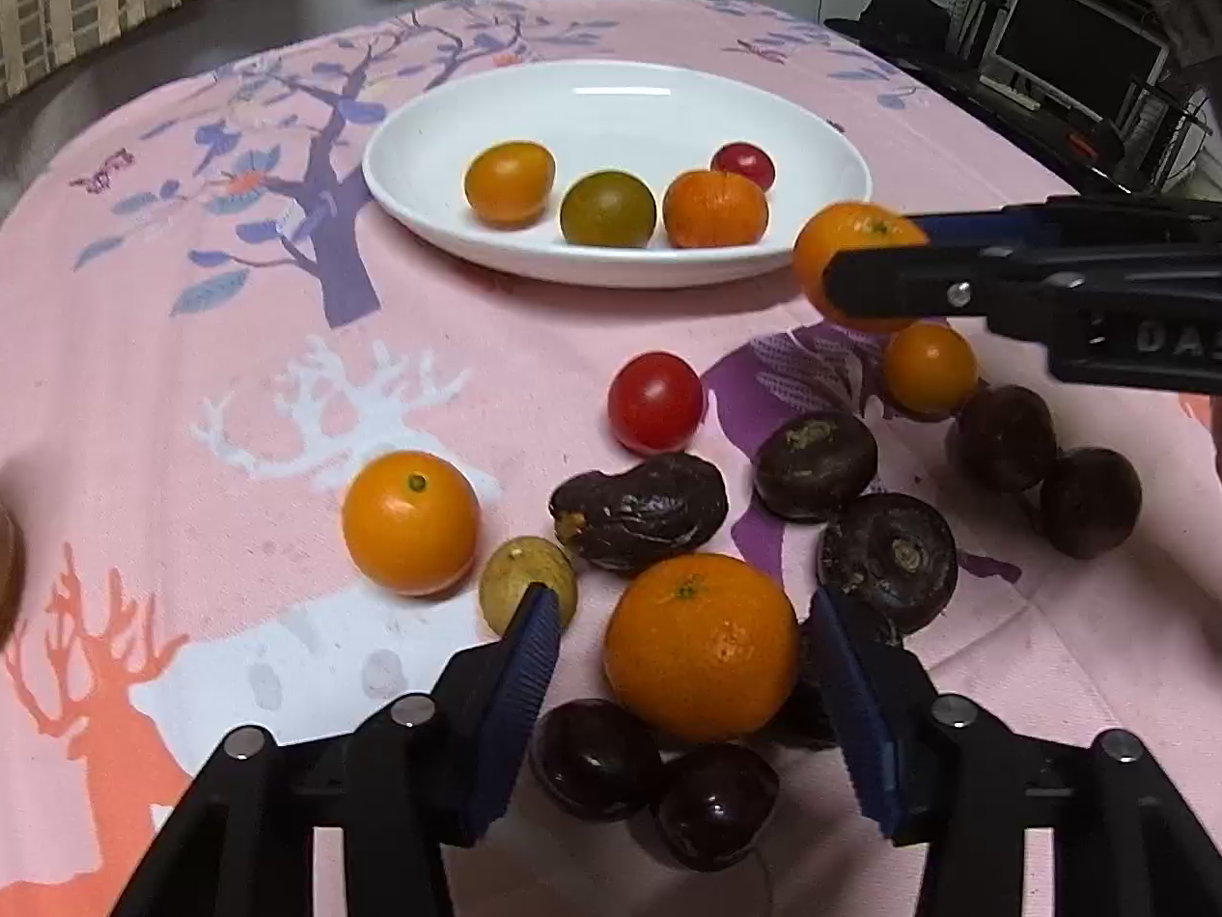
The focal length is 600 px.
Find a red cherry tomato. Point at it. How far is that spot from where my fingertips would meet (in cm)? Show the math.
Where the fingertips would meet: pixel (683, 606), depth ≈ 13.1 cm
Red cherry tomato: pixel (656, 393), depth ≈ 17.3 cm
Ahead = object depth - fingertip depth = 17.3 - 13.1 = 4.2 cm
Right of the fingertips ≈ -0.8 cm
Down from the fingertips ≈ -5.2 cm
Distance = sqrt(ahead^2 + right^2 + down^2) = sqrt(4.2^2 + (-0.8)^2 + (-5.2)^2) = 6.7 cm
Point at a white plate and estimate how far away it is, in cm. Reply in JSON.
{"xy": [652, 123], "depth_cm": 33.1}
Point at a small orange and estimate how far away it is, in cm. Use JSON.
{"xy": [710, 209], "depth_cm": 22.2}
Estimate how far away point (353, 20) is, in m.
0.689
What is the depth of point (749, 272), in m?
0.217
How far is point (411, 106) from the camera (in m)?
0.265
